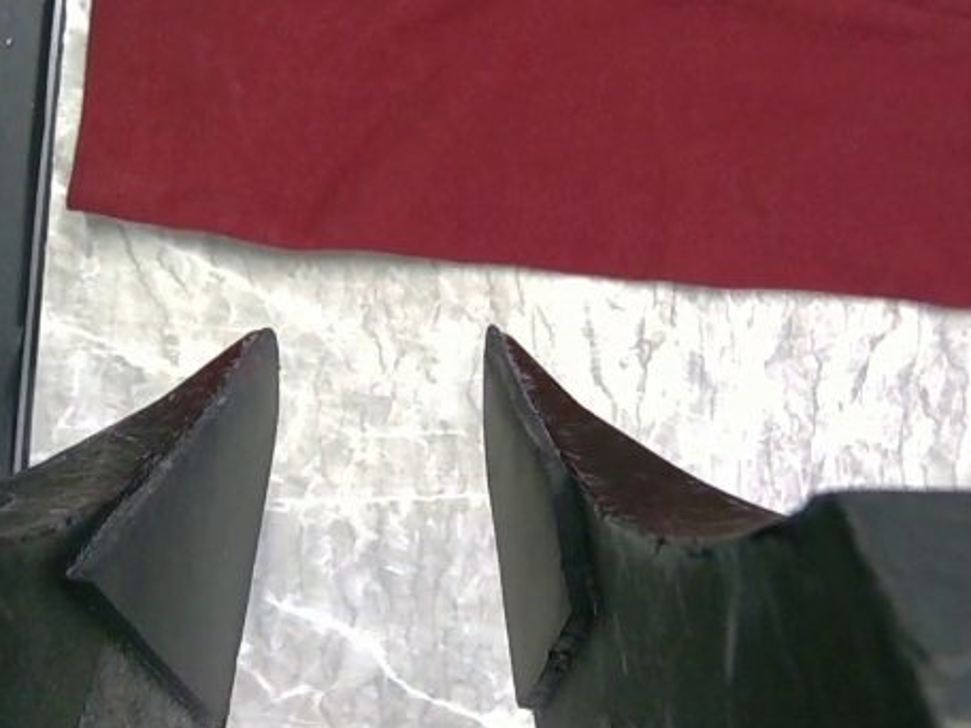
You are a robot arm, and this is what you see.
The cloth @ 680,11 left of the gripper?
nope
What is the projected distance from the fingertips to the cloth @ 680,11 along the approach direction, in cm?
15.9 centimeters
